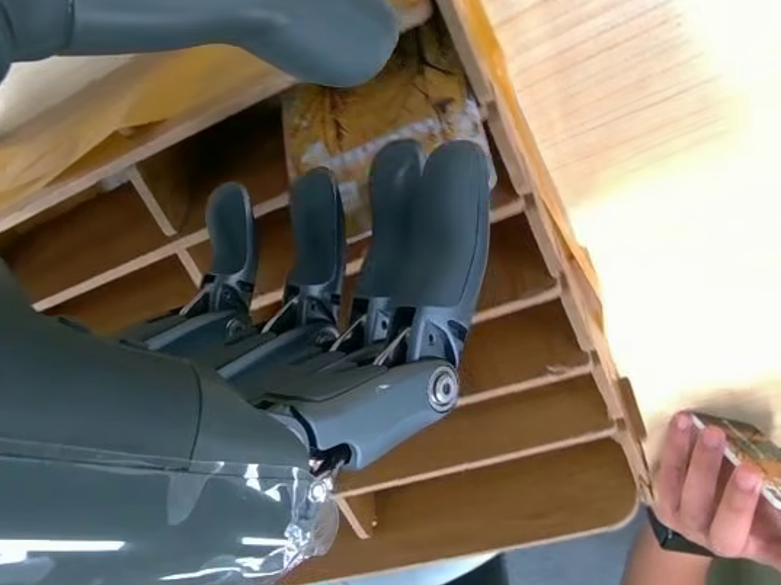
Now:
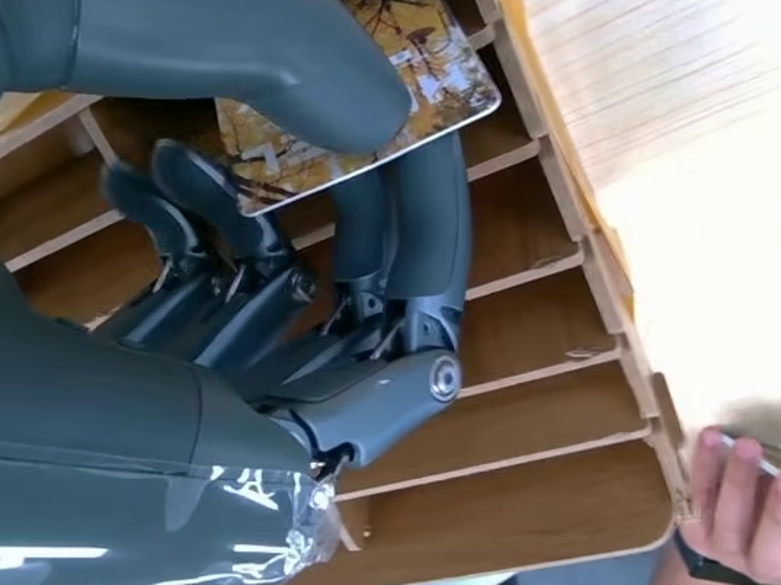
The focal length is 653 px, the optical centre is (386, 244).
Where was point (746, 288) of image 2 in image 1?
[713, 286]
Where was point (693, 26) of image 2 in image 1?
[666, 59]
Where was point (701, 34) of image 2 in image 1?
[674, 66]
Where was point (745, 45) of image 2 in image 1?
[712, 75]
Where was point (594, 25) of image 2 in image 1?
[579, 58]
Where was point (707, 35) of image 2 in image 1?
[679, 67]
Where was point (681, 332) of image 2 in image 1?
[655, 326]
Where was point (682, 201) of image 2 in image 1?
[657, 210]
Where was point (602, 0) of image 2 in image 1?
[587, 37]
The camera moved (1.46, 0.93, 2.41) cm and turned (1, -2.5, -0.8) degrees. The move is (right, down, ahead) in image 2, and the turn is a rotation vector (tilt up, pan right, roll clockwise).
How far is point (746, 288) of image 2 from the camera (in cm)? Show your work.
In image 1: (713, 286)
Lens distortion: small
Without the rotation = (713, 286) rotated by (-1, 2.5, 0.8) degrees = (749, 303)
Disparity in y = 303 − 288 = 15 px
Pixels from centre = 303 − 244 = 59 px
Depth = (focal length × move down − pixels from centre × move ahead) ÷ disparity = (653 × 0.93 − 59 × 2.41) ÷ 15 = (607.29 − 142.19) ÷ 15 = 465.1 ÷ 15 = 31.0 cm
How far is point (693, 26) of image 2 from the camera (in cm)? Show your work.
In image 1: (666, 59)
Lens distortion: small
Without the rotation = (666, 59) rotated by (-1, 2.5, 0.8) degrees = (701, 72)
Disparity in y = 72 − 26 = 46 px
Pixels from centre = 72 − 244 = -172 px
Depth = (focal length × move down − pixels from centre × move ahead) ÷ disparity = (653 × 0.93 − (-172) × 2.41) ÷ 46 = (607.29 − (-414.52)) ÷ 46 = 1021.81 ÷ 46 = 22.2 cm
